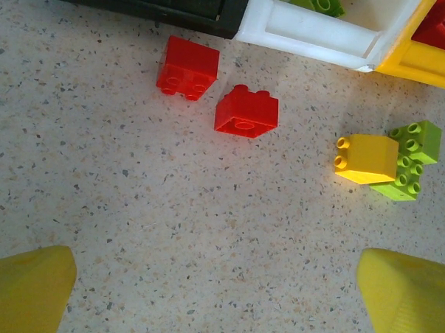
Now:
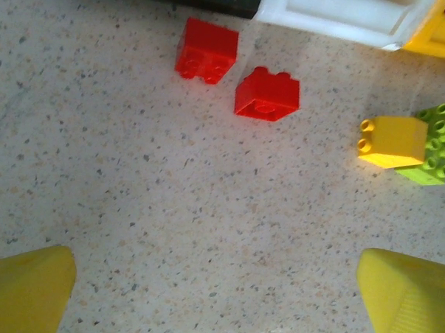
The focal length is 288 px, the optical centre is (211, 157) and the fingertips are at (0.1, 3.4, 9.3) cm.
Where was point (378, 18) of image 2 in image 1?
[351, 42]
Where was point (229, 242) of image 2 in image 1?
[208, 258]
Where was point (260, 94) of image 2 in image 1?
[239, 111]
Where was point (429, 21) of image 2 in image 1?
[398, 46]
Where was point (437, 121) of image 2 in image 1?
[408, 139]
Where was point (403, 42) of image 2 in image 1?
[375, 64]
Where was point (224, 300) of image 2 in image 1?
[202, 318]
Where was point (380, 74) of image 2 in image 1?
[355, 93]
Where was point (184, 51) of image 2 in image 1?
[165, 68]
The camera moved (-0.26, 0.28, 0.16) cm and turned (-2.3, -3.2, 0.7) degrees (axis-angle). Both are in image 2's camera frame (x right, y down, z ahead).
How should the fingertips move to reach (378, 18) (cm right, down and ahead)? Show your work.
In image 1: (351, 42)
Lens distortion: small
Corrected for the turn = (351, 42) rotated by (2.3, 3.2, -0.7) degrees = (373, 23)
Parallax in x = 373 − 378 = -5 px, too small to triangulate
Estimated depth ≈ 19.7 cm
Right of the camera ≈ 11.6 cm
Down from the camera ≈ -9.6 cm
From the fingertips = (right, down, depth) − fingertips = (11.6, -9.6, 19.7) − (0.1, 3.4, 9.3) = (11.5, -13.0, 10.4) cm
Between the fingers? no
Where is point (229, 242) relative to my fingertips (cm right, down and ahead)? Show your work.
In image 1: (208, 258)
Lens distortion: small
Corrected for the turn = (208, 258) rotated by (2.3, 3.2, -0.7) degrees = (225, 245)
Parallax in x = 225 − 229 = -4 px, too small to triangulate
Estimated depth ≈ 18.3 cm
Right of the camera = (x − centre x) × depth ÷ focal length = (229 − 211) × 18.3 ÷ 288 = 1.1 cm
Down from the camera = (y − centre y) × depth ÷ focal length = (242 − 157) × 18.3 ÷ 288 = 5.4 cm
From the fingertips = (right, down, depth) − fingertips = (1.1, 5.4, 18.3) − (0.1, 3.4, 9.3) = (1.0, 2.0, 9.0) cm
Between the fingers? no
